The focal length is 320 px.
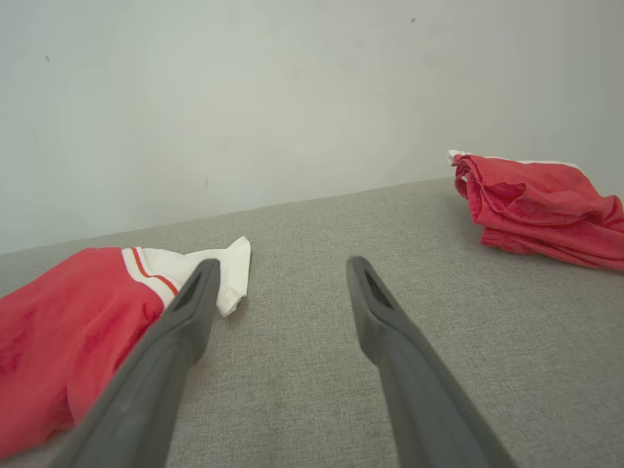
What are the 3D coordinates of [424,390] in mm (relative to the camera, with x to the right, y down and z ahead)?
(23, 33, 65)

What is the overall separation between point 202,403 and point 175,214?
0.49m

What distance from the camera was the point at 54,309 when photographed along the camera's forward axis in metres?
0.20

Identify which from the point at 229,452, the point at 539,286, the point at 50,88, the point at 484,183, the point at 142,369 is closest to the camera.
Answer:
the point at 142,369

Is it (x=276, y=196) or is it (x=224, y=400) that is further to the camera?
(x=276, y=196)

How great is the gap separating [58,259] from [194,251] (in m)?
0.19

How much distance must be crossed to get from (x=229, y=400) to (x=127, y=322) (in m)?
0.08

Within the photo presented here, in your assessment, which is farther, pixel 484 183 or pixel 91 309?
pixel 484 183

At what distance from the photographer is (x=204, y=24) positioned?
0.50 metres

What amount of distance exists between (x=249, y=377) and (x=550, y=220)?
0.25 meters

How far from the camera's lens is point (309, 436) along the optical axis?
0.16 metres

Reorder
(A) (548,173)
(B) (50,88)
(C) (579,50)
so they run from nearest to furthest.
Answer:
(A) (548,173) → (B) (50,88) → (C) (579,50)

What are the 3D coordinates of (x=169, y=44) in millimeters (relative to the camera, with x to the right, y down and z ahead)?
(-223, -297, 503)

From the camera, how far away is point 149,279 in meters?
0.22

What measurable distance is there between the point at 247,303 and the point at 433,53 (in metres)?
0.52

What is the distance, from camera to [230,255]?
30.5cm

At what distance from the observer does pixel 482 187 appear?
283mm

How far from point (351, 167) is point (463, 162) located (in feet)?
0.96

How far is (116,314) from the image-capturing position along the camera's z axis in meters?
0.19

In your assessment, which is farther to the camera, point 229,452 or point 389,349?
point 229,452

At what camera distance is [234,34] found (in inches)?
20.00

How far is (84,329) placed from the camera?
0.598ft

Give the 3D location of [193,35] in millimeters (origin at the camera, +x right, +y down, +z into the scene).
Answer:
(-185, -308, 502)
